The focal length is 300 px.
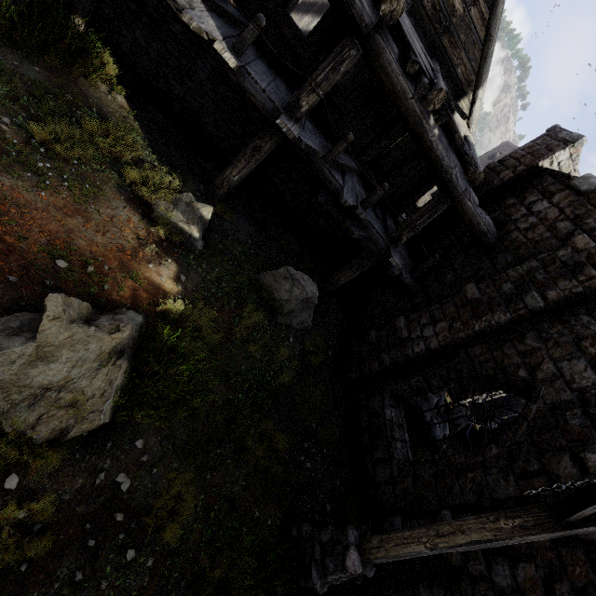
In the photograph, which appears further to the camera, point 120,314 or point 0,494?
point 120,314

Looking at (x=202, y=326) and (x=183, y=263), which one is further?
(x=183, y=263)

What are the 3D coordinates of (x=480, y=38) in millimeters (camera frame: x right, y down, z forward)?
(4458, -6351, 7297)

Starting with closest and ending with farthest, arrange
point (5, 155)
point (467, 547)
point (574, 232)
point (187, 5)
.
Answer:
point (467, 547) → point (5, 155) → point (187, 5) → point (574, 232)

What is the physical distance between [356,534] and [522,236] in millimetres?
8111

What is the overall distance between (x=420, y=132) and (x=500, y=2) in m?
3.63

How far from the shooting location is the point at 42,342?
2.90 meters

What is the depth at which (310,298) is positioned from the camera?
7285mm

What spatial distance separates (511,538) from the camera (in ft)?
11.7

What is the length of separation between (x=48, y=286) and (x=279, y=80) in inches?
263

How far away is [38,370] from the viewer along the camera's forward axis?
9.75ft

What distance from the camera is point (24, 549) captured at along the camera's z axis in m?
2.74

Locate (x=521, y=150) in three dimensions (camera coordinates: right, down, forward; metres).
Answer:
(7.15, -4.73, 9.55)

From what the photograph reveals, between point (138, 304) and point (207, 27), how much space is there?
4915 mm

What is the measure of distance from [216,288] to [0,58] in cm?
533

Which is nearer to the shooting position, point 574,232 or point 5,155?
point 5,155

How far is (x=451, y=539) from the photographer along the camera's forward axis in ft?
12.8

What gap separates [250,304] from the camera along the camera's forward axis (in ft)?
20.6

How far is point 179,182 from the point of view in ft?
20.6

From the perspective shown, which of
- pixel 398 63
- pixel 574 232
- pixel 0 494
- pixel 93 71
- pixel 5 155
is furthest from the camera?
pixel 574 232

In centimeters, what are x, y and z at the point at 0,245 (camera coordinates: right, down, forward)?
(-353, -62, 354)

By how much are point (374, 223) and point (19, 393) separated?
25.2 feet

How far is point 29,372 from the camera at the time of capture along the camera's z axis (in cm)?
291
